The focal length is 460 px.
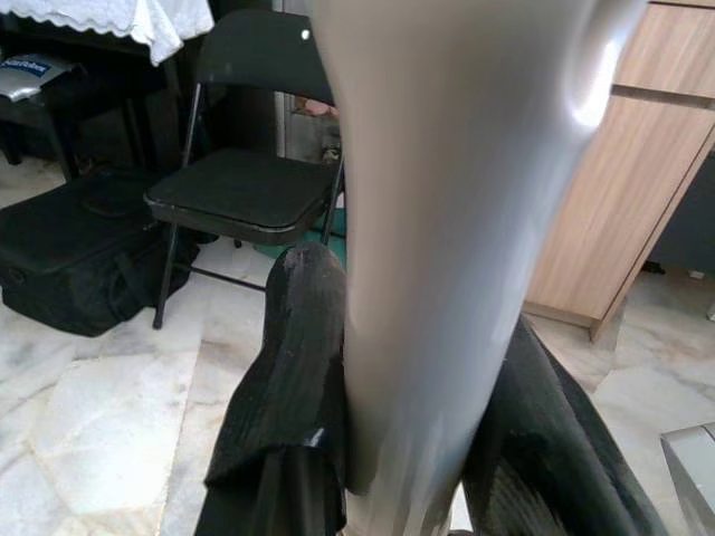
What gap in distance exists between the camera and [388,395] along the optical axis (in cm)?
6.0

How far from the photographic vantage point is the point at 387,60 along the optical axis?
5.8 cm

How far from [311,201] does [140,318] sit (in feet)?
2.018

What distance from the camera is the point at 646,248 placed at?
115.9 centimetres

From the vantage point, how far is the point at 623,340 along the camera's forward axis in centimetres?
135.3

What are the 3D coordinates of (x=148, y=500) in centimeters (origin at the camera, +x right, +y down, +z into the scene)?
(-41.9, 46.3, 87.8)

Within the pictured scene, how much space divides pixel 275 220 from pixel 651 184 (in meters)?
0.888

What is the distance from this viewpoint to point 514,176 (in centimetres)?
6.2

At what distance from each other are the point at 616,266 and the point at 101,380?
1.341 m

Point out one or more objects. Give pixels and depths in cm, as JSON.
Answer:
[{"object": "handle", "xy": [447, 222], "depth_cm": 6.4}]

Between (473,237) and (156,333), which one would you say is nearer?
(473,237)

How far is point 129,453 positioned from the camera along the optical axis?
94.4 cm

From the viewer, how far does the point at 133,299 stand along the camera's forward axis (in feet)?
3.961

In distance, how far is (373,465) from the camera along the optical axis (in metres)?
0.067

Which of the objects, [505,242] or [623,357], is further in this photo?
[623,357]

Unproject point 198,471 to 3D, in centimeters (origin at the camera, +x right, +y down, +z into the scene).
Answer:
(-33.8, 42.8, 92.7)

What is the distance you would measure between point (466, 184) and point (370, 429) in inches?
1.45

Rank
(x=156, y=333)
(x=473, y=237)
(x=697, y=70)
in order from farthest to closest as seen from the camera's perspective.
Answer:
(x=156, y=333) → (x=697, y=70) → (x=473, y=237)
